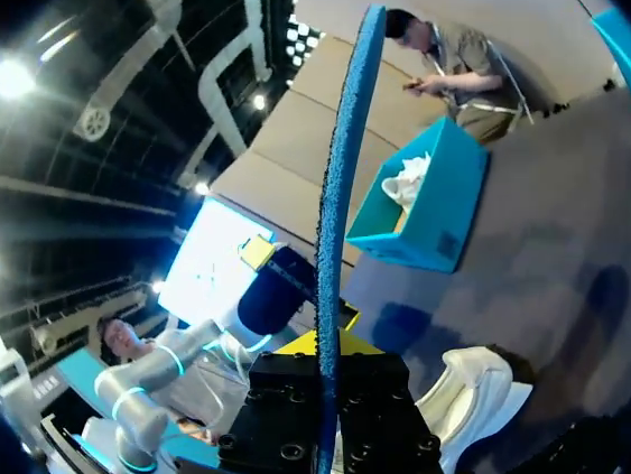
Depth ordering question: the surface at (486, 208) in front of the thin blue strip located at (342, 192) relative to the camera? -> no
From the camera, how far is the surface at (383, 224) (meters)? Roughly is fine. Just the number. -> 0.75
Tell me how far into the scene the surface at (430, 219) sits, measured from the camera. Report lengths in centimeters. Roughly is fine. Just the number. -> 38
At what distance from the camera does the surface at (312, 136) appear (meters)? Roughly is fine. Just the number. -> 2.30
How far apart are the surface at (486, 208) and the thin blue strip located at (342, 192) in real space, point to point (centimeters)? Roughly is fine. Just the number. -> 44
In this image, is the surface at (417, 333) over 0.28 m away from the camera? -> yes
